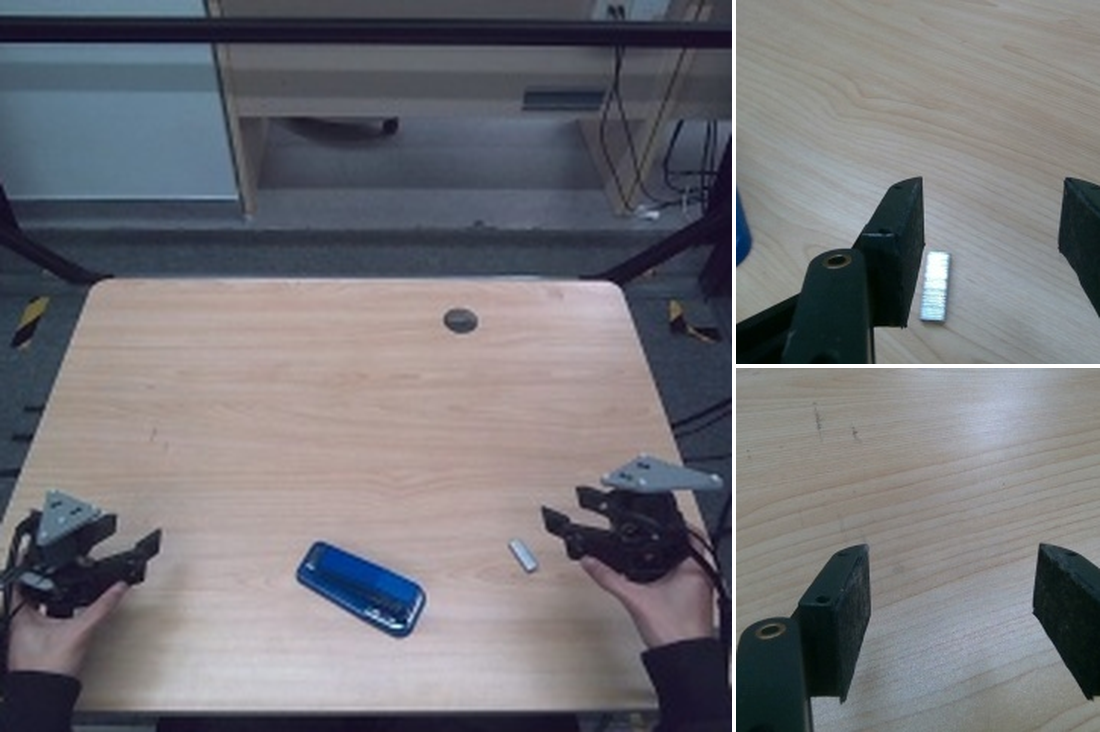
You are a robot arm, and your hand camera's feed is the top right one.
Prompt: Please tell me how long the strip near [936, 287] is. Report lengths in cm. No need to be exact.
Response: 3 centimeters

